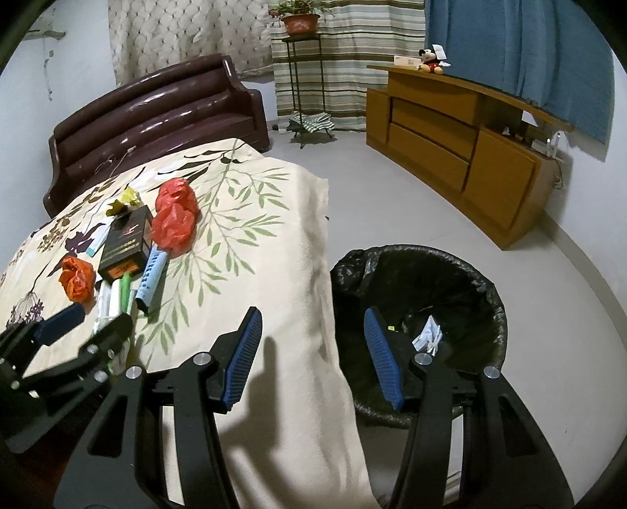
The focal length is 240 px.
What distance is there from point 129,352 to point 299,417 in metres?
0.13

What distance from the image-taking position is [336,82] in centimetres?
171.2

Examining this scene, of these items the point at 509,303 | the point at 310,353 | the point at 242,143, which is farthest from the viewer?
the point at 509,303

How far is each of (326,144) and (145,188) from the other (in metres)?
1.79

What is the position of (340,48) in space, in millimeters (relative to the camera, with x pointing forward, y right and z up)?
(1494, 224, 1727)

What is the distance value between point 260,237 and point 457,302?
290 mm

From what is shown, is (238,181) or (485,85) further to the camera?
(485,85)

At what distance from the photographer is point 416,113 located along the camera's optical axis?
113.5cm

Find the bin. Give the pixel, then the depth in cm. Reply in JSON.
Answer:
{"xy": [431, 282], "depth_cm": 33.2}

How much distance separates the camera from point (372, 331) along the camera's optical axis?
102 mm

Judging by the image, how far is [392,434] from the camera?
464 mm

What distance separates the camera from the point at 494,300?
0.24 meters

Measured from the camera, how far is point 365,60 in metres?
1.52

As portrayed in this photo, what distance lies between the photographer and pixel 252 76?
184.6 centimetres

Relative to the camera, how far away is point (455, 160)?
3.347ft

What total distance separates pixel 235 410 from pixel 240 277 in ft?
0.30

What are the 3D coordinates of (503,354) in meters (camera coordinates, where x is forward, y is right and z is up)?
(0.189, 0.212, -0.114)

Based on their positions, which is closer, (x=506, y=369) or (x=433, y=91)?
(x=506, y=369)
